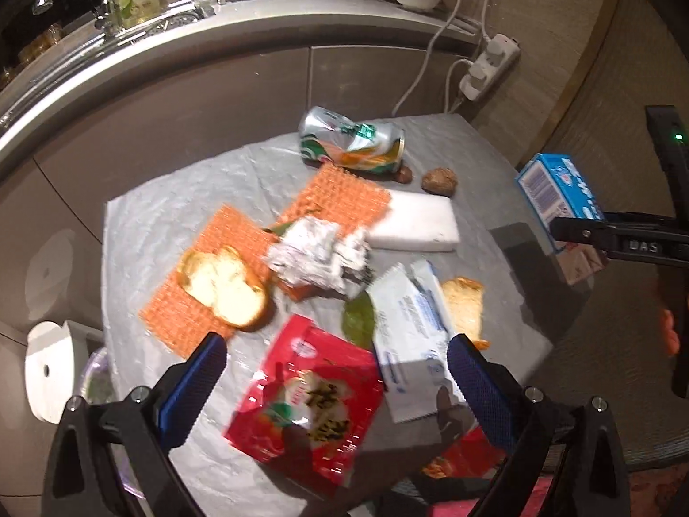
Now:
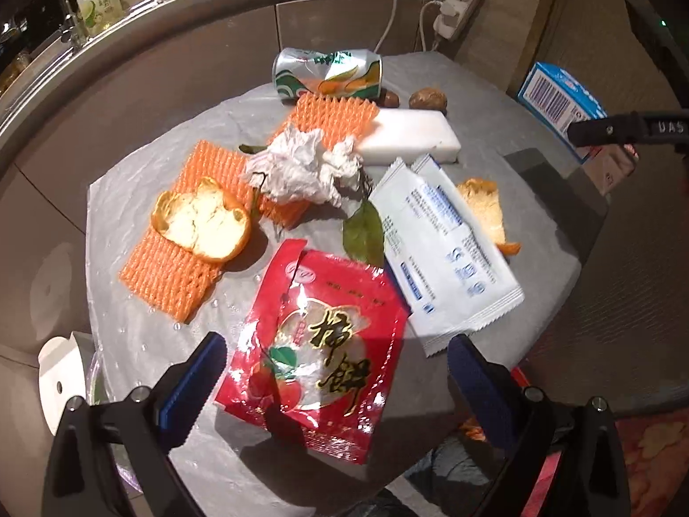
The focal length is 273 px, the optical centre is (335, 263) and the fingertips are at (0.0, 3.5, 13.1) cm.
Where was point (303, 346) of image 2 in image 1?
[298, 405]
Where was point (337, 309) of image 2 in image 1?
[329, 381]
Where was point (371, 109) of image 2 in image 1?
[386, 198]
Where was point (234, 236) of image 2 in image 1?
[252, 309]
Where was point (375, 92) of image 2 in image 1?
[392, 168]
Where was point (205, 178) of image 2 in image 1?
[228, 246]
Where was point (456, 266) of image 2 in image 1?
[429, 363]
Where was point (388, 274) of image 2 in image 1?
[374, 357]
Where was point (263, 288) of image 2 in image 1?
[271, 354]
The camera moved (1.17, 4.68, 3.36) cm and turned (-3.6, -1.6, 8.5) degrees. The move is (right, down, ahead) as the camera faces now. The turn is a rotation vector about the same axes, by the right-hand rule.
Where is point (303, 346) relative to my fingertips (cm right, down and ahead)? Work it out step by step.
In image 1: (298, 405)
Lens distortion: too large to triangulate
Depth ≈ 15.2 cm
Right of the camera ≈ -1.9 cm
Down from the camera ≈ 4.8 cm
Offset = (right, down, depth) − fingertips = (-1.9, 4.8, 15.2) − (0.0, 3.5, 13.1) = (-1.9, 1.3, 2.1) cm
Between the fingers? no
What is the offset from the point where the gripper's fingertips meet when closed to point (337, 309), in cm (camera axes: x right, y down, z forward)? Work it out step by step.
In image 1: (329, 381)
Lens distortion: too large to triangulate
Depth ≈ 15.7 cm
Right of the camera = (x − centre x) × depth ÷ focal length = (337 − 335) × 15.7 ÷ 273 = 0.1 cm
Down from the camera = (y − centre y) × depth ÷ focal length = (309 − 263) × 15.7 ÷ 273 = 2.6 cm
Offset = (right, down, depth) − fingertips = (0.1, 2.6, 15.7) − (0.0, 3.5, 13.1) = (0.1, -0.9, 2.6) cm
Between the fingers? no
